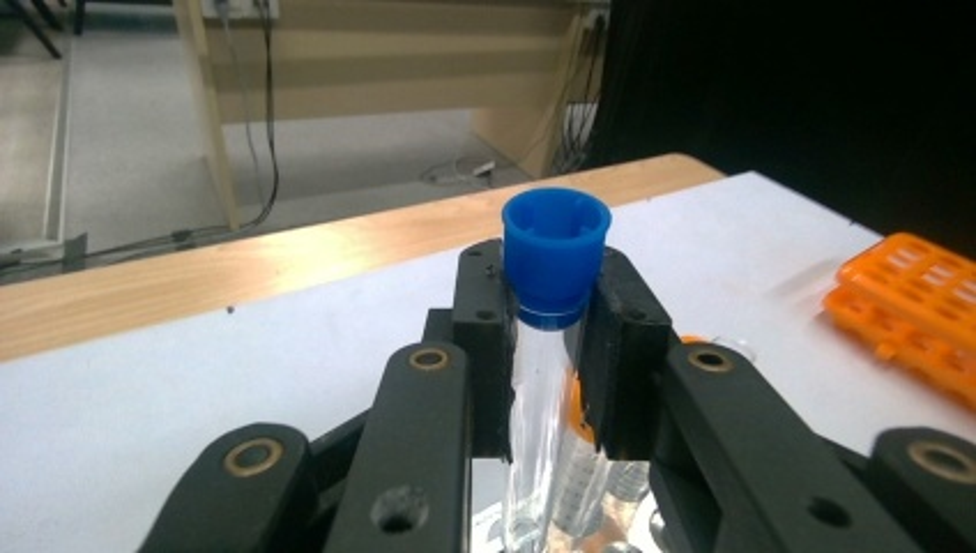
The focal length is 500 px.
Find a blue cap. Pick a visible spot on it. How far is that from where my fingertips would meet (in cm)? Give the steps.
Where the fingertips would meet: at (533, 305), depth ≈ 11.2 cm
Blue cap: at (558, 220), depth ≈ 9.7 cm
Ahead = object depth - fingertip depth = 9.7 - 11.2 = -1.5 cm
Right of the fingertips ≈ 0.3 cm
Down from the fingertips ≈ -1.7 cm
Distance = sqrt(ahead^2 + right^2 + down^2) = sqrt((-1.5)^2 + 0.3^2 + (-1.7)^2) = 2.3 cm
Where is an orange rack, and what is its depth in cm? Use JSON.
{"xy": [898, 302], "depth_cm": 33.4}
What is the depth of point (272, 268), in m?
0.376
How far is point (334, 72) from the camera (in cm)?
139.5
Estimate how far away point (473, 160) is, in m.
2.075
